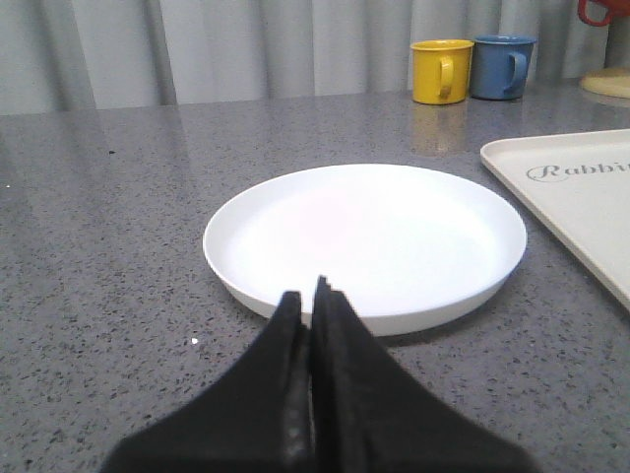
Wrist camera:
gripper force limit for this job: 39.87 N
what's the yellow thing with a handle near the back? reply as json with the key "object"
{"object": "mug"}
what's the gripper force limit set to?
39.87 N
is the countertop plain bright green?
no, it's speckled dark grey
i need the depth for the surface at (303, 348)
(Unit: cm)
10.4 cm
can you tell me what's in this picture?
a white dish sits on a speckled dark grey countertop in front of a dark gripper, with a pale board or tray marked "rabbit" to the right and a couple of colored mugs at the back.
